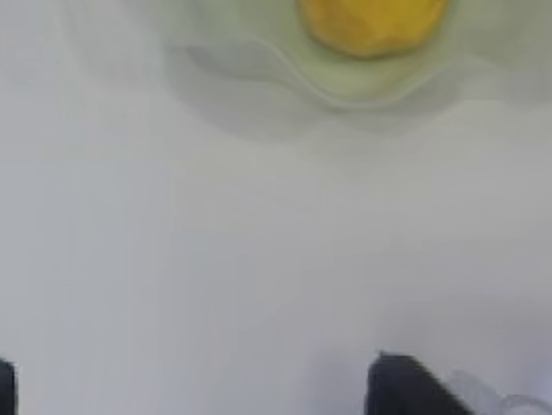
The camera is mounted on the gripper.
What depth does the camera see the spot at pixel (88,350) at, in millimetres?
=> 340 mm.
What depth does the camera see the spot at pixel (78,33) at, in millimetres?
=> 422 mm.
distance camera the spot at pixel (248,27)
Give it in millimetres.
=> 438 mm.
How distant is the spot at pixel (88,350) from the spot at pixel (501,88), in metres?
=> 0.21 m.
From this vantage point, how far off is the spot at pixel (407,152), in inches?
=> 16 in.
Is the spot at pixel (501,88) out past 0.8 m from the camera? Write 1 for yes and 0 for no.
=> 0
